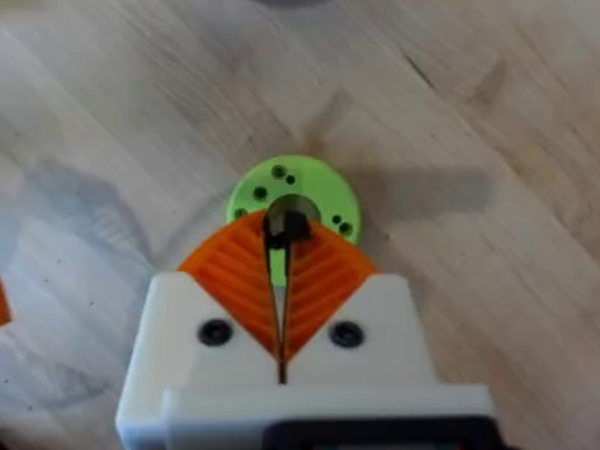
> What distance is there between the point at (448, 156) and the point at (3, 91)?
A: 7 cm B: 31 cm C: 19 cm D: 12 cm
B
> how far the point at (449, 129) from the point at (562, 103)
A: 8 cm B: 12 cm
A
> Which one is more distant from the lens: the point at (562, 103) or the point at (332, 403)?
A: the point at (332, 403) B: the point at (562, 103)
B
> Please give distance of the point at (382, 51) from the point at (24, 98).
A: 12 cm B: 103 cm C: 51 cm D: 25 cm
D
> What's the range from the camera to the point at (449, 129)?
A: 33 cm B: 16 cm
A
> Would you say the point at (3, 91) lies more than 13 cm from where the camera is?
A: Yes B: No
A
